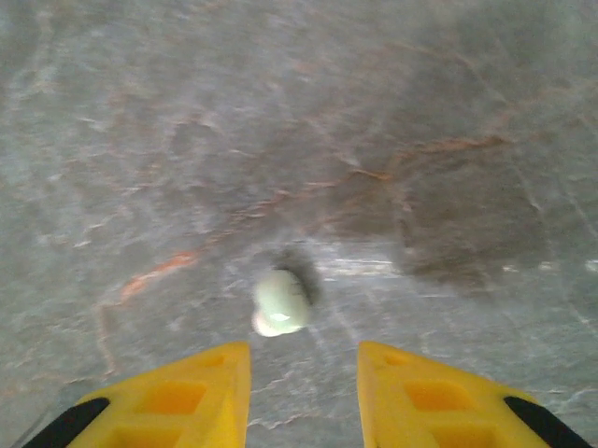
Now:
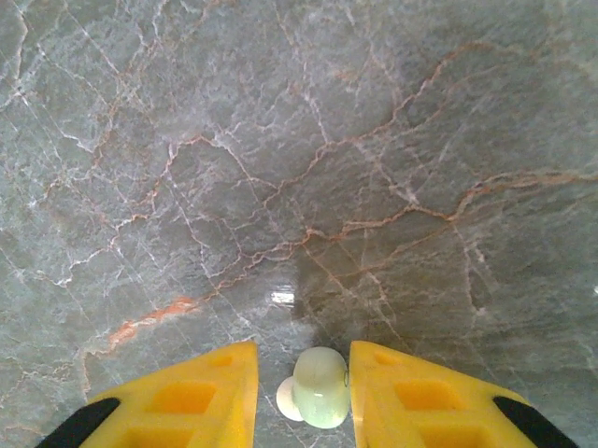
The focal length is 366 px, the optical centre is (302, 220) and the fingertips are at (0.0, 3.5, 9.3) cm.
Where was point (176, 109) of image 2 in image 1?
[172, 96]
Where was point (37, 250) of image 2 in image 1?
[59, 217]
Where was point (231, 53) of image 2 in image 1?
[214, 51]
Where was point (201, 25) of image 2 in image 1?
[190, 28]
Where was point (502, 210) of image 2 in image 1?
[419, 170]
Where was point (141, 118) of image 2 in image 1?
[145, 103]
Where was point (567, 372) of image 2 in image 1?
[473, 295]
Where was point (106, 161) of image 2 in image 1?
[116, 139]
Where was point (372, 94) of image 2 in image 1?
[320, 82]
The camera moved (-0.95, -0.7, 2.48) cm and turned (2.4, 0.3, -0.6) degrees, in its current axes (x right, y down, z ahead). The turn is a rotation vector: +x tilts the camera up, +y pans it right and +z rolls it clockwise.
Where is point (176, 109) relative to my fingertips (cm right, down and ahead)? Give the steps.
In image 1: (172, 96)
Lens distortion: small
With the camera's turn undone = (172, 96) rotated by (-2.4, -0.3, 0.6) degrees = (173, 111)
Disparity in x = 173 - 176 = -3 px, too small to triangulate
Estimated depth ≈ 9.4 cm
Right of the camera = (x - centre x) · depth / focal length = (176 - 302) · 9.4 / 366 = -3.2 cm
Down from the camera = (y - centre y) · depth / focal length = (109 - 220) · 9.4 / 366 = -2.9 cm
Offset = (right, down, depth) - fingertips = (-3.2, -2.9, 9.4) - (0.0, 3.5, 9.3) = (-3.2, -6.4, 0.1) cm
Would closing now pinch that exact spot? no
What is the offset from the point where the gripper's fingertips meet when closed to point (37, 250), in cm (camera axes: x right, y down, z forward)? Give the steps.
In image 1: (59, 217)
Lens distortion: small
With the camera's turn undone = (59, 217) rotated by (-2.4, -0.3, 0.6) degrees = (56, 230)
Disparity in y = 230 - 250 = -20 px
Pixels from centre = 230 - 220 = 10 px
Depth = (focal length · move down - pixels from centre · move ahead) / disparity = (366 · (-0.7) - 10 · 2.48) / (-20) = (-256.2 - 24.8) / (-20) = -281 / (-20) = 14.1 cm
Right of the camera = (x - centre x) · depth / focal length = (37 - 302) · 14.1 / 366 = -10.2 cm
Down from the camera = (y - centre y) · depth / focal length = (250 - 220) · 14.1 / 366 = 1.2 cm
Offset = (right, down, depth) - fingertips = (-10.2, 1.2, 14.1) - (0.0, 3.5, 9.3) = (-10.2, -2.3, 4.8) cm
Would closing now pinch that exact spot? no
